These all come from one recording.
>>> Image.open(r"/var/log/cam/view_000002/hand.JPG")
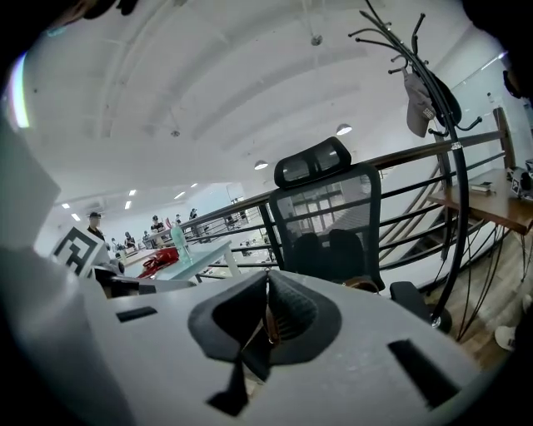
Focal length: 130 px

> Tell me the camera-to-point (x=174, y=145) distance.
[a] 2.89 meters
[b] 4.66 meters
[a]
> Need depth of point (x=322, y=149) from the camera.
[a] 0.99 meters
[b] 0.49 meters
[b]
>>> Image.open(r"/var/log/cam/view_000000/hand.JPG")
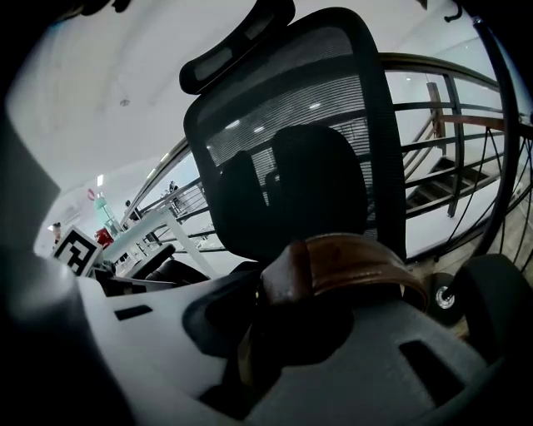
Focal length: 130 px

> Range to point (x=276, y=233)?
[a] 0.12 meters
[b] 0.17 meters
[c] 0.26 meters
[c]
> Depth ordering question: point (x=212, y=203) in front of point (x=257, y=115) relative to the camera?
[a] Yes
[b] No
[b]
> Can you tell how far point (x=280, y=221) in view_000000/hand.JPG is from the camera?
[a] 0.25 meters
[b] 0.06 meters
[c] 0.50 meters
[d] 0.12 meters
[a]
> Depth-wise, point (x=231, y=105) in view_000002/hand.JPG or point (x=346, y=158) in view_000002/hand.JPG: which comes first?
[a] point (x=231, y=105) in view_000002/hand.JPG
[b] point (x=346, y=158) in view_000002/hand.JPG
[b]
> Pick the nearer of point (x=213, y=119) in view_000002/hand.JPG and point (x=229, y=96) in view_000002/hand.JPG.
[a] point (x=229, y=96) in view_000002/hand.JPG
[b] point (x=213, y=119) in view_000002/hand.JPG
[a]
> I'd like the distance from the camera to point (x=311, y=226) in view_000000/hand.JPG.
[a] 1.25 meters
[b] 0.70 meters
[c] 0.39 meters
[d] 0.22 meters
[d]
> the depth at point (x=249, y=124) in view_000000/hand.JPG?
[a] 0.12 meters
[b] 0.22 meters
[b]
